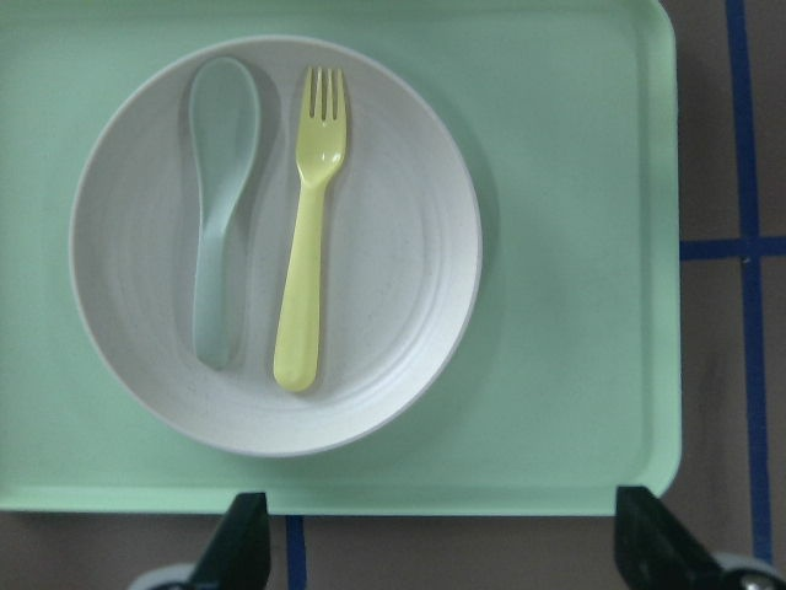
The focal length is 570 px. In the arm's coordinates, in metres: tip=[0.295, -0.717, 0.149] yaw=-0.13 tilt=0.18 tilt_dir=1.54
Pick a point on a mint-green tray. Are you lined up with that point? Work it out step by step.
Mint-green tray: pixel (553, 408)
Going straight down, the gripper lands at: (426, 427)
Offset right in the image ≈ 0.065 m
Offset up in the image ≈ 0.009 m
Image right, in the arm's axes = (cos(yaw), sin(yaw)) = (cos(-0.13), sin(-0.13)) = (0.992, -0.130)
Image up, in the arm's axes = (-sin(yaw), cos(yaw)) = (0.130, 0.992)
Move = offset right × image right + offset up × image up = 0.065 × (0.992, -0.130) + 0.009 × (0.130, 0.992) = (0.066, 0.000) m
New position = tip + move = (0.295, -0.717) + (0.066, 0.000) = (0.361, -0.717) m
Distance to move = √(0.066² + 0.000²) = 0.066 m
Lined up (within 0.02 m)? 0.066 ≥ 0.02, so no
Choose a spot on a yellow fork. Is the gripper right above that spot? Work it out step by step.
Yellow fork: pixel (321, 150)
Going straight down, the gripper lands at: (426, 427)
Offset right in the image ≈ -0.050 m
Offset up in the image ≈ 0.142 m
Image right, in the arm's axes = (cos(yaw), sin(yaw)) = (cos(-0.13), sin(-0.13)) = (0.992, -0.130)
Image up, in the arm's axes = (-sin(yaw), cos(yaw)) = (0.130, 0.992)
Move = offset right × image right + offset up × image up = -0.050 × (0.992, -0.130) + 0.142 × (0.130, 0.992) = (-0.031, 0.147) m
New position = tip + move = (0.295, -0.717) + (-0.031, 0.147) = (0.264, -0.570) m
Distance to move = √((-0.031)² + 0.147²) = 0.150 m
Lined up (within 0.02 m)? 0.150 ≥ 0.02, so no
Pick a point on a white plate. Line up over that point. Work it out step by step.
White plate: pixel (402, 221)
Going straight down, the gripper lands at: (426, 427)
Offset right in the image ≈ -0.010 m
Offset up in the image ≈ 0.106 m
Image right, in the arm's axes = (cos(yaw), sin(yaw)) = (cos(-0.13), sin(-0.13)) = (0.992, -0.130)
Image up, in the arm's axes = (-sin(yaw), cos(yaw)) = (0.130, 0.992)
Move = offset right × image right + offset up × image up = -0.010 × (0.992, -0.130) + 0.106 × (0.130, 0.992) = (0.004, 0.106) m
New position = tip + move = (0.295, -0.717) + (0.004, 0.106) = (0.299, -0.611) m
Distance to move = √(0.004² + 0.106²) = 0.106 m
Lined up already (within 0.02 m)? 0.106 ≥ 0.02, so no
